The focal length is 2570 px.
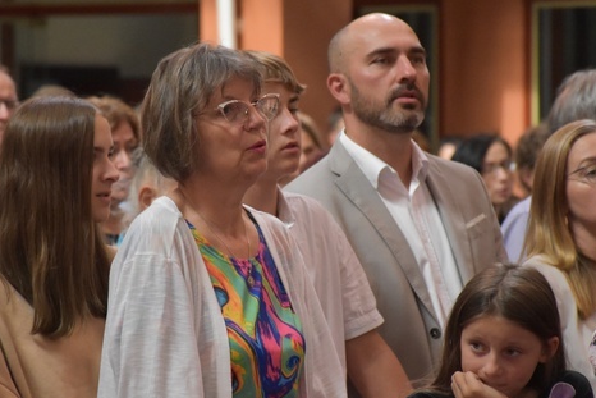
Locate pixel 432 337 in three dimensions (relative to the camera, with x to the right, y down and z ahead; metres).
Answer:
(0.37, 0.38, 7.03)

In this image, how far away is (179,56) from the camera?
199 inches

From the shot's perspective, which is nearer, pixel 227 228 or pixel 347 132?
pixel 227 228

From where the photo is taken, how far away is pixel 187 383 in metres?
4.58

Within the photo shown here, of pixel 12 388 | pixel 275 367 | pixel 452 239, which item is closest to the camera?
pixel 275 367

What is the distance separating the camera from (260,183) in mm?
6462

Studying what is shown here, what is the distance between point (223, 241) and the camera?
504cm

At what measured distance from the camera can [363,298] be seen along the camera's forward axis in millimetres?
6397

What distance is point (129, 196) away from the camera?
29.9 ft

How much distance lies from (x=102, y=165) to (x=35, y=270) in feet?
1.41

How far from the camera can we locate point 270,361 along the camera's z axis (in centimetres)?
488

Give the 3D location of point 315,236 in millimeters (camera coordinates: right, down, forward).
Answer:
(43, 92, 6341)

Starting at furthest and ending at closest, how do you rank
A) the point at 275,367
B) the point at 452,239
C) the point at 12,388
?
the point at 452,239, the point at 12,388, the point at 275,367

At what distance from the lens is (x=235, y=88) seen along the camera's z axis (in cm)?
499

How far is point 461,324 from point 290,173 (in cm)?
141

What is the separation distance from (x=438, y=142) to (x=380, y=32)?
47.4 feet

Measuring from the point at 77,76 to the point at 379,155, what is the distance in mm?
14203

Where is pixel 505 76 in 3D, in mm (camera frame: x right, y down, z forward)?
(1760, -1040, 21754)

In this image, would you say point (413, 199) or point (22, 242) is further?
point (413, 199)

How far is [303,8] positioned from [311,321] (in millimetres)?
11556

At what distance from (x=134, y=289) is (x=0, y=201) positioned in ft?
5.32

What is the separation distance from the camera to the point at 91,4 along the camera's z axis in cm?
2128
